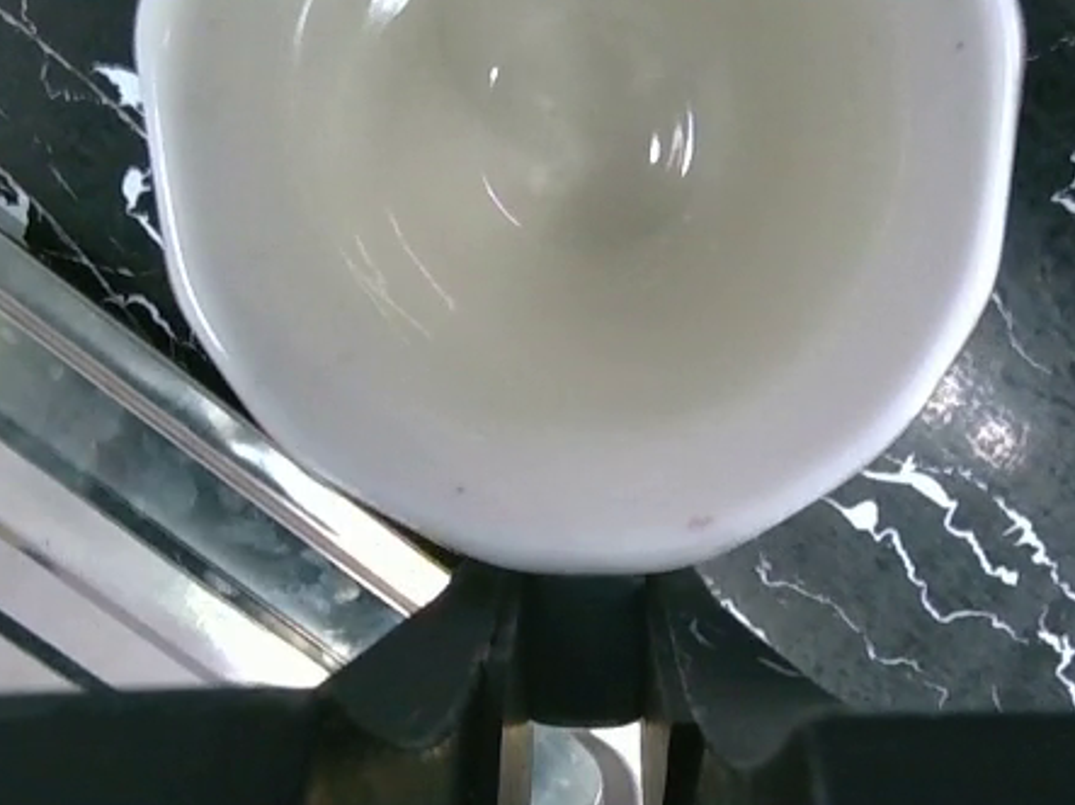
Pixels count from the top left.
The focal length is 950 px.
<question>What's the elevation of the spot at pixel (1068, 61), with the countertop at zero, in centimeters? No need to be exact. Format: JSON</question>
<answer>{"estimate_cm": 0}</answer>
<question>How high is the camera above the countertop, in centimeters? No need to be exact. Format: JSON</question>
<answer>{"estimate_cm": 20}</answer>
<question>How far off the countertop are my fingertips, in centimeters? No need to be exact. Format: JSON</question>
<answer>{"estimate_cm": 7}</answer>
